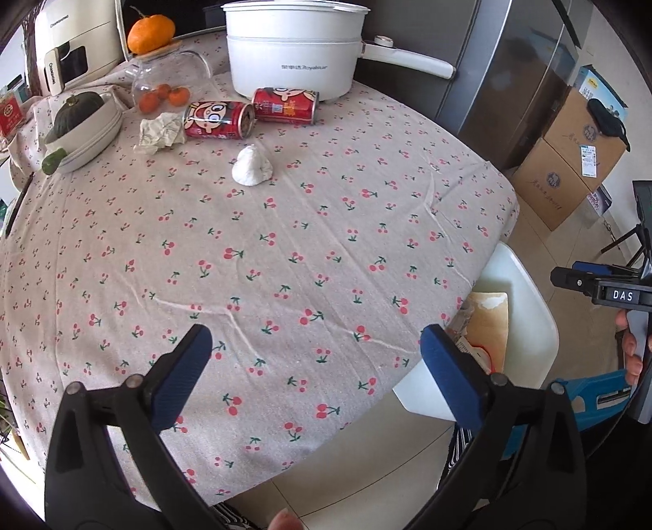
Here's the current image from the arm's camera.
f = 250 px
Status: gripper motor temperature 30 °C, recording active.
[request] From where this photo was taken, how far away is the crumpled beige paper at (159, 133)? Answer in a sentence.
[reply] The range from the camera to the crumpled beige paper at (159, 133) is 0.250 m.
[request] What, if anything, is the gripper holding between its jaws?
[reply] The gripper is not holding anything.
[request] Camera-to-white pot at (294, 49) range? Answer in a sentence.
[reply] The depth at the white pot at (294, 49) is 0.249 m.
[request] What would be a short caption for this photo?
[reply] Gripper over a cluttered kitchen table
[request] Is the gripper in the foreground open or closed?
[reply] Open
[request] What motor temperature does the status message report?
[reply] 30 °C
[request] How far is the crumpled beige paper at (159, 133) from the point at (252, 68)? Answer in a sentence.
[reply] A straight line from the crumpled beige paper at (159, 133) to the point at (252, 68) would be 0.162 m long.
